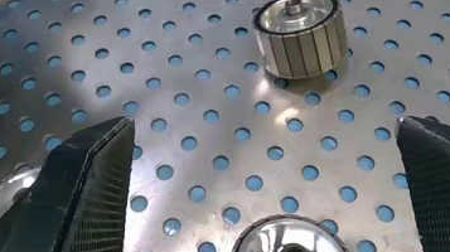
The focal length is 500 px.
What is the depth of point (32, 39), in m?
0.24
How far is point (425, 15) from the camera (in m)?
0.24
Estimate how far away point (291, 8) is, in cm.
20.0
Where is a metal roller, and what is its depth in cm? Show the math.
Location: (298, 28)
Edge pixels: (258, 46), (345, 23)
Span in pixels = √((345 − 258)² + (46 − 23)²) = 90 px
Physical span ≈ 3.5 cm
Distance from the camera = focal length × physical span / span in pixels = 500 × 3.5 / 90 = 19.4 cm
